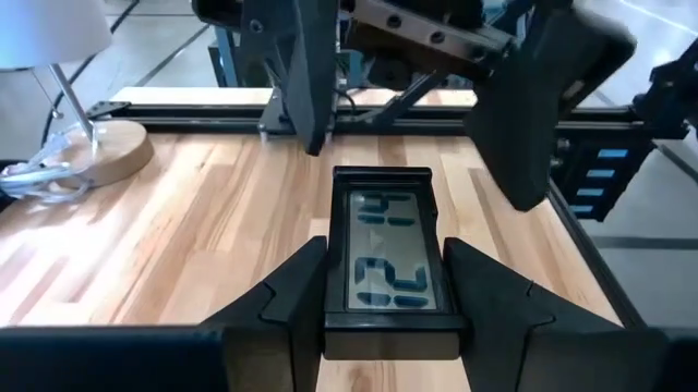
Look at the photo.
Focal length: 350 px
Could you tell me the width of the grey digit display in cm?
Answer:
Around 2.2cm
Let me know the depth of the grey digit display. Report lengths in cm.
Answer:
Around 9.3cm
